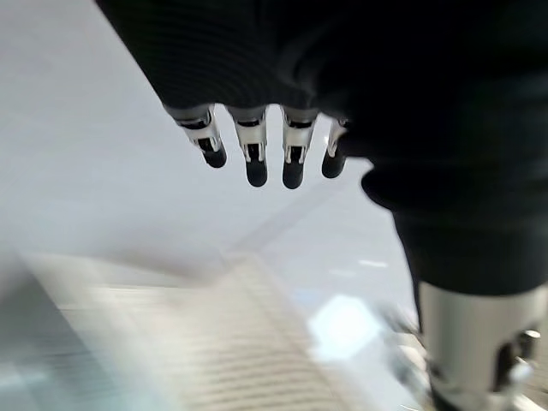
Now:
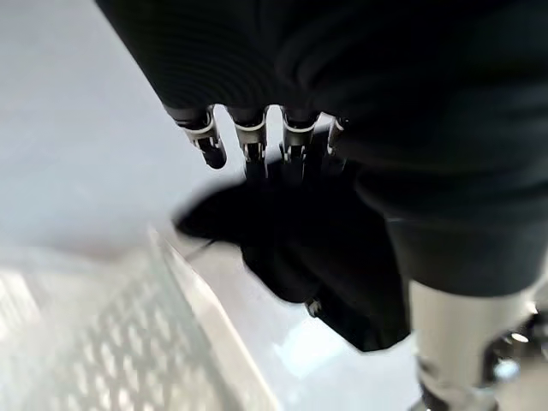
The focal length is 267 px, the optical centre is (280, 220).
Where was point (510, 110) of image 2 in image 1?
on the gripper
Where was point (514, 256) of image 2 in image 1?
on the gripper
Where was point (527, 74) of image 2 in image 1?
on the gripper
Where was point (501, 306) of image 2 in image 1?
on the gripper
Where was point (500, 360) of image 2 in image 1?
on the gripper
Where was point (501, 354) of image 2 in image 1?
on the gripper
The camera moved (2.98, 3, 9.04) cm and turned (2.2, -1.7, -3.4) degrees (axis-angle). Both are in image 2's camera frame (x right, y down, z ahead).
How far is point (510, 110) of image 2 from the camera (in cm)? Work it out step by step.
In image 1: it moves with the camera, so can't triangulate
Depth by eye ≈ 4.5 cm
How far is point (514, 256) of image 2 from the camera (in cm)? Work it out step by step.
In image 1: it moves with the camera, so can't triangulate
Depth by eye ≈ 6.2 cm
